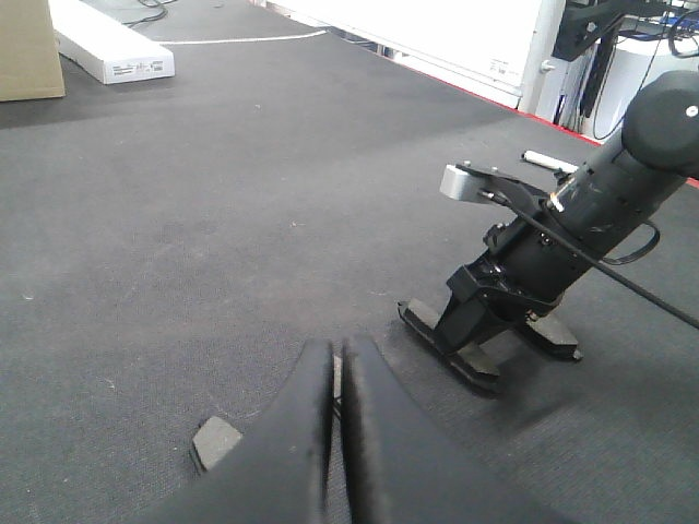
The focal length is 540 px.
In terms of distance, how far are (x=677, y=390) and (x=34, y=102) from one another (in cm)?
96.5

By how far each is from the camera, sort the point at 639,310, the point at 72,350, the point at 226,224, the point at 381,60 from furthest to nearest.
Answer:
1. the point at 381,60
2. the point at 226,224
3. the point at 639,310
4. the point at 72,350

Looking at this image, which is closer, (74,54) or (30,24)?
(30,24)

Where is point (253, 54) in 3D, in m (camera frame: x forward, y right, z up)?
(1.278, -0.196, 0.434)

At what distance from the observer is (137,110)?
0.900m

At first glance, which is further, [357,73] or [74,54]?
[357,73]

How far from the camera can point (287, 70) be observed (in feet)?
3.905

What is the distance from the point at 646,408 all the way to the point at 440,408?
170 millimetres

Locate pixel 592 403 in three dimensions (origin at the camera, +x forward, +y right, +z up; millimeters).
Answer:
(437, 205, -133)

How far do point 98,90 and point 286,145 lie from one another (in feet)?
1.293

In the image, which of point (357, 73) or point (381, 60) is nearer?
point (357, 73)

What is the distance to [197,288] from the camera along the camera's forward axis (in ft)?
1.687

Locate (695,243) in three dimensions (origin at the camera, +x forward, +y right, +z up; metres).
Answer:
(0.674, 0.444, -0.008)

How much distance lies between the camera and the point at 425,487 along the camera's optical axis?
6.6 cm

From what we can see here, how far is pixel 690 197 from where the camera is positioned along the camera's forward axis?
0.787m

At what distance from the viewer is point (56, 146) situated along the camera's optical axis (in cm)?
75.7

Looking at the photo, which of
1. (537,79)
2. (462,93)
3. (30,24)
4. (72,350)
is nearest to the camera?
(72,350)

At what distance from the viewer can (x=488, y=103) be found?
1.102m

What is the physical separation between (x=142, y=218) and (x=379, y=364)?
0.556 metres

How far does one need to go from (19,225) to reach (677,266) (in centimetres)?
73.3

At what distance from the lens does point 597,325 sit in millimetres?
520

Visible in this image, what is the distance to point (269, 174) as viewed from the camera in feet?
2.423

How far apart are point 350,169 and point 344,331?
34.8 centimetres
